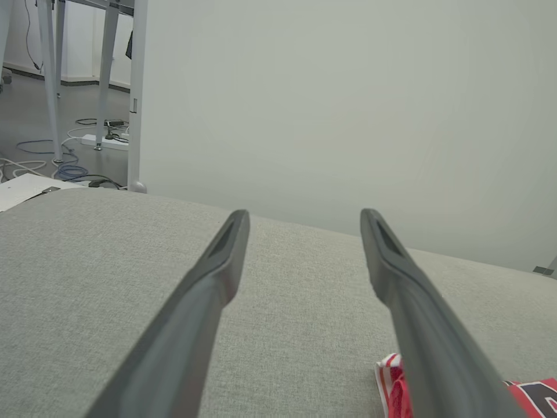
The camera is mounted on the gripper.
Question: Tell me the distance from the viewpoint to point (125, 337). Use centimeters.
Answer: Somewhere near 25.3 cm.

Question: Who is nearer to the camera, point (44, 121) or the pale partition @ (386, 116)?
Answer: It's the pale partition @ (386, 116).

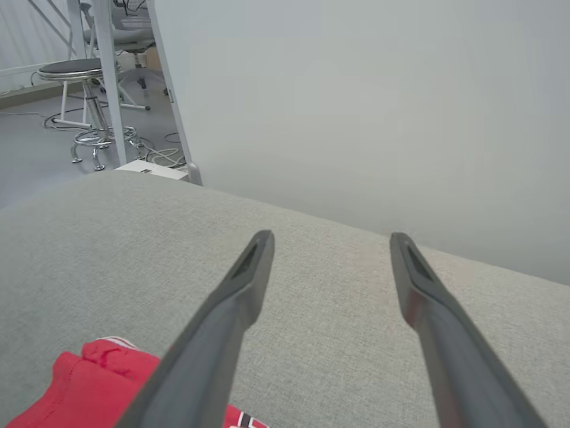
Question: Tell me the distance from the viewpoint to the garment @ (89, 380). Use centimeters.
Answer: Somewhere near 23.2 cm.

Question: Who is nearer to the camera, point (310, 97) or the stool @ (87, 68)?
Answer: It's point (310, 97).

